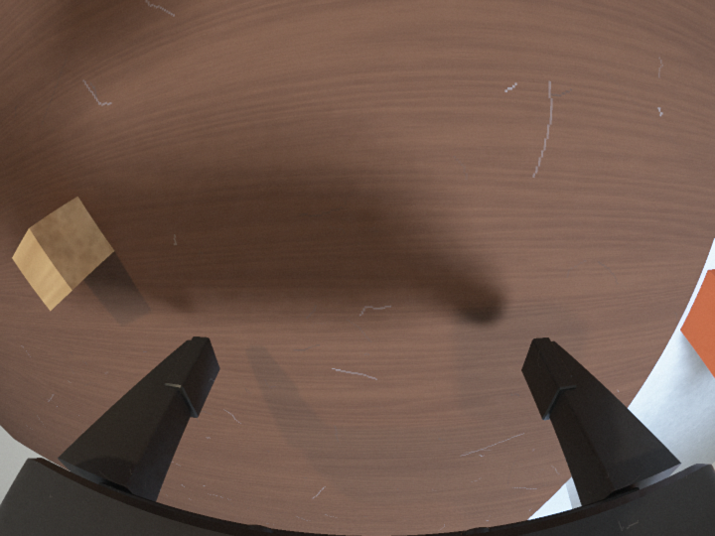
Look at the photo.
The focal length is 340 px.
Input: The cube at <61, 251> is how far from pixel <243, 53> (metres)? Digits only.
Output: 0.090
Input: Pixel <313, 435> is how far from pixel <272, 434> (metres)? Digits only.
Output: 0.024
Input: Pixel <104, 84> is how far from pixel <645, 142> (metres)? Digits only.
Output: 0.174
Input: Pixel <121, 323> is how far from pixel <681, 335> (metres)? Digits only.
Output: 1.704
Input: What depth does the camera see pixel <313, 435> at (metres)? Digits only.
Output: 0.166
